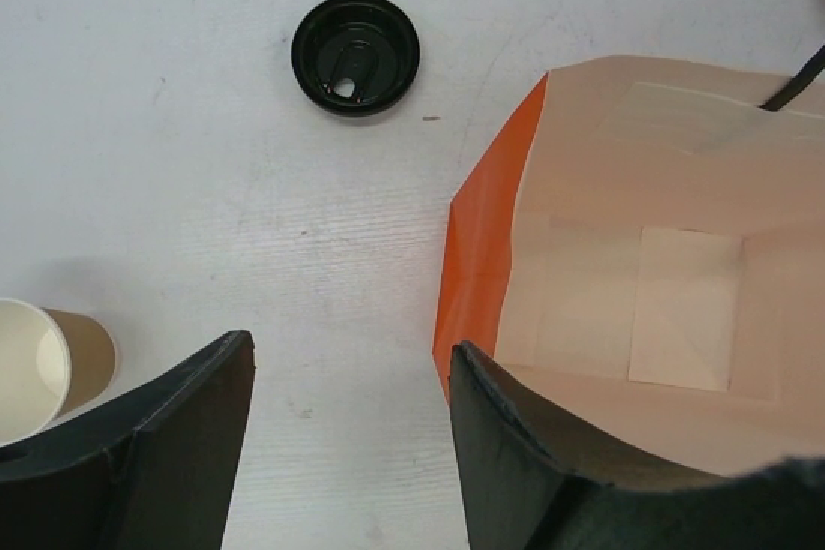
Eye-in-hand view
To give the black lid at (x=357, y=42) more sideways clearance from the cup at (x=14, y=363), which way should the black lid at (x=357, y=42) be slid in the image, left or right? right
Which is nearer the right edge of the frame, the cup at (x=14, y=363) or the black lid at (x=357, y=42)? the black lid
